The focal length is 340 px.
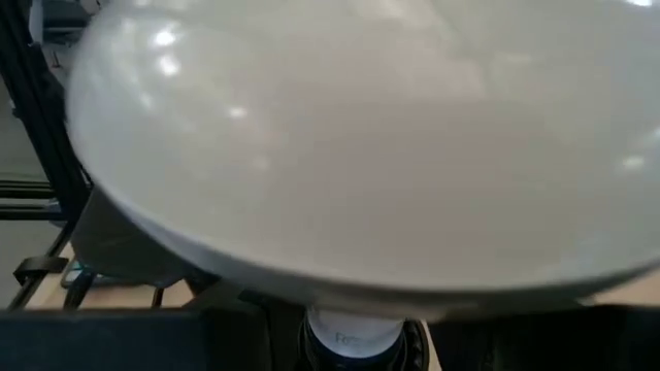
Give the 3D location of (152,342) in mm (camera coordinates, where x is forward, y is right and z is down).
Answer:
(33, -18, 16)

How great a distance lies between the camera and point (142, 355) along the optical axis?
33mm

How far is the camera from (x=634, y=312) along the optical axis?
3.5cm

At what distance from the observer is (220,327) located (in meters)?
0.041

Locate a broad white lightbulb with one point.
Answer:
(360, 144)

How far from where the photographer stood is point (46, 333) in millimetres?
33

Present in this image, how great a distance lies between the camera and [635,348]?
0.035 m

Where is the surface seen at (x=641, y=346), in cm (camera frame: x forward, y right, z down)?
(3.4, 3.3, 1.7)

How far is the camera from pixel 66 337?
0.033 m

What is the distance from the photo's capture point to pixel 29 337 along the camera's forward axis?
0.033m

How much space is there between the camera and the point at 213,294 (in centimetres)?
6.1

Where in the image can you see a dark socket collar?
(414, 340)
